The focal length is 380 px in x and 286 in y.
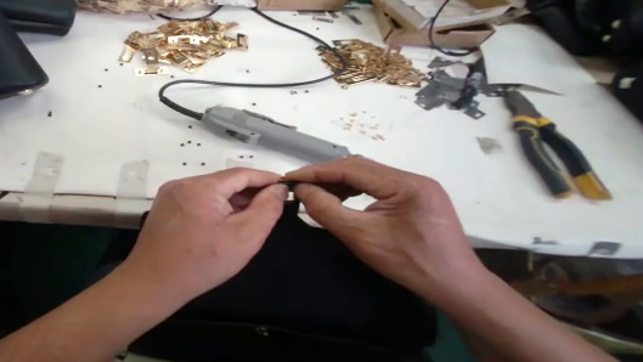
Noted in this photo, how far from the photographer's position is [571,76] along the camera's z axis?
0.644m

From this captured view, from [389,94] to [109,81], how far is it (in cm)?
36.7

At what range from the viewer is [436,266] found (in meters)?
0.275

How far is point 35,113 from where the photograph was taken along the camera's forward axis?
365mm

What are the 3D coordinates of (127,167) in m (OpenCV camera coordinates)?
(-0.205, -0.014, 0.376)

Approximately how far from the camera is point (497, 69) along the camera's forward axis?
60.8 centimetres

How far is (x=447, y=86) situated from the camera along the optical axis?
566mm

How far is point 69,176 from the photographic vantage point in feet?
1.146

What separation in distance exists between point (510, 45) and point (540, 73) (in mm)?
70

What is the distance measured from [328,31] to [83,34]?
37.6cm

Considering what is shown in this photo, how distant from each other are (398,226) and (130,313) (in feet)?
0.567

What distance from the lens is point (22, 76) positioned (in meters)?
0.317

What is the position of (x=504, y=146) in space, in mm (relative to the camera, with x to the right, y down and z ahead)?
(203, -60, 539)

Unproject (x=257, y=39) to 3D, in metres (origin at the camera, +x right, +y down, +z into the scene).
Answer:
(-0.087, -0.272, 0.521)

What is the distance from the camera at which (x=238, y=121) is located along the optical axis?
1.331ft

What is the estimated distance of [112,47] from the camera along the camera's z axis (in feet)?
1.453
